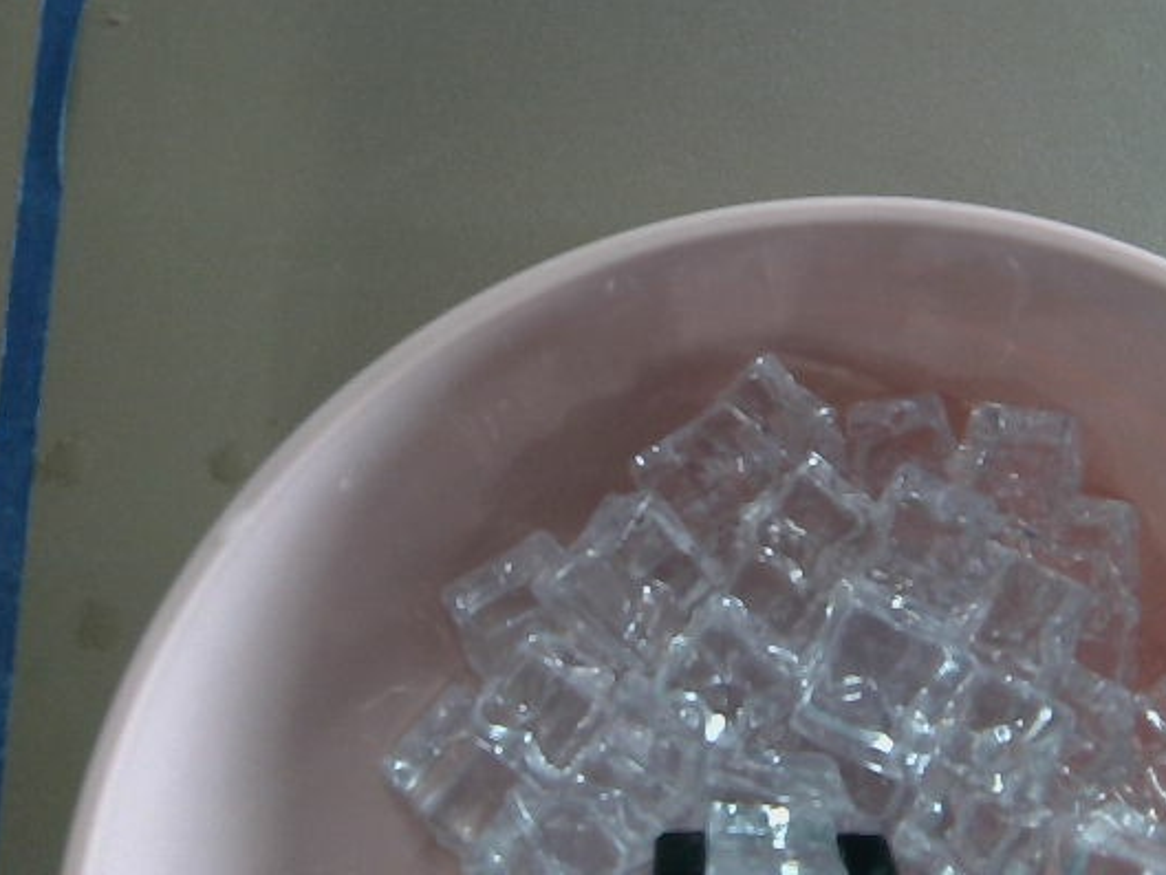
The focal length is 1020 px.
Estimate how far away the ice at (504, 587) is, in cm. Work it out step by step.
Actual size ~ 1.6 cm
Edge pixels: (489, 562), (532, 631)
Size in pixels = sqrt((532 - 489)**2 + (631 - 562)**2) = 81 px
Distance from the camera = focal length * actual size / size in pixels = 1020 * 1.6 / 81 = 20.1 cm
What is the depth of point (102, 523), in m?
0.227
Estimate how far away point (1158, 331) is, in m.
0.143
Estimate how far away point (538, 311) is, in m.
0.136
